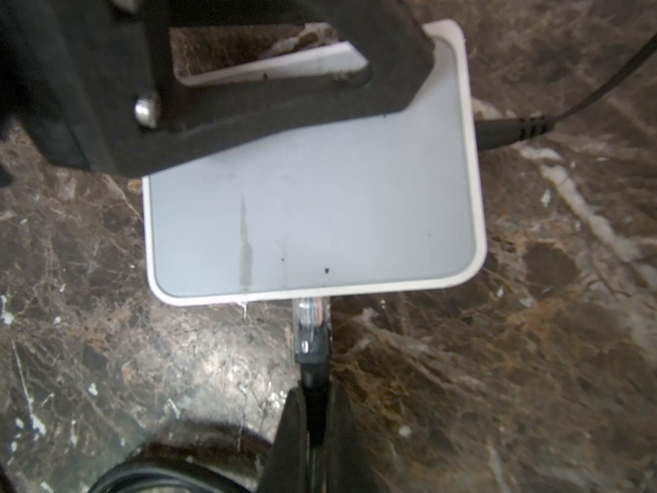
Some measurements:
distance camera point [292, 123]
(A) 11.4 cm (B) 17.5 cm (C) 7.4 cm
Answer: C
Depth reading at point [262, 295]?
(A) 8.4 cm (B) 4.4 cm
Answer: A
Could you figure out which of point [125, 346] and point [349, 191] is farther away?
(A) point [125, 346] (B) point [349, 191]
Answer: A
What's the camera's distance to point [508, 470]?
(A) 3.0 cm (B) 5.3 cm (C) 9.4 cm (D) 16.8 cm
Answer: C
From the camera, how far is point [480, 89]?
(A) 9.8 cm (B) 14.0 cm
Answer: A
